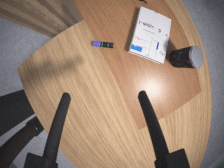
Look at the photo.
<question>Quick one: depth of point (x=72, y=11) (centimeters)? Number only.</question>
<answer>63.6</answer>
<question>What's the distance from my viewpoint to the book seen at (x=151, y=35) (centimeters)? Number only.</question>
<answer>29.0</answer>
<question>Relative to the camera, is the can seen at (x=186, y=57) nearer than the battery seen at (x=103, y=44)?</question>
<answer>yes</answer>
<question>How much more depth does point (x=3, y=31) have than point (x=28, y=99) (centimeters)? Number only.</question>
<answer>55.5</answer>
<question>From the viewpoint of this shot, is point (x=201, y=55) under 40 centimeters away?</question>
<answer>yes</answer>
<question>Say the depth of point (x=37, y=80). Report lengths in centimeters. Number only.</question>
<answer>34.1</answer>
